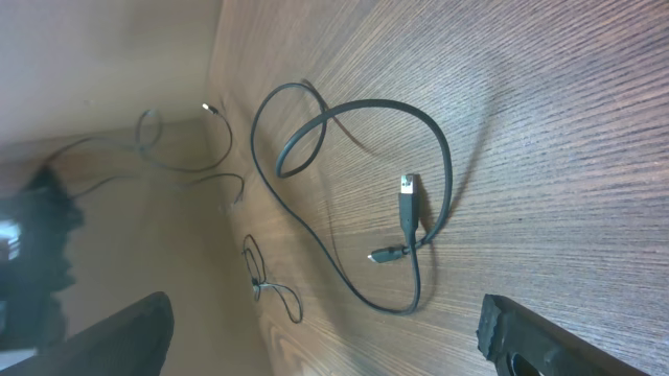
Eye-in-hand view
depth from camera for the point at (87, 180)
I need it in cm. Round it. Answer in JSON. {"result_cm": 84}
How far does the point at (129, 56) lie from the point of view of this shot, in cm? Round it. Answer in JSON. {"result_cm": 60}
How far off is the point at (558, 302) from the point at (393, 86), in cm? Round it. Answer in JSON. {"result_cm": 16}
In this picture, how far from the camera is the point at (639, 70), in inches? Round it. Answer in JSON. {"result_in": 5}
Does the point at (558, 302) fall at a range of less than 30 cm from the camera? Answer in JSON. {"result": true}
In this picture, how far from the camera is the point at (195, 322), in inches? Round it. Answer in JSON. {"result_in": 35}
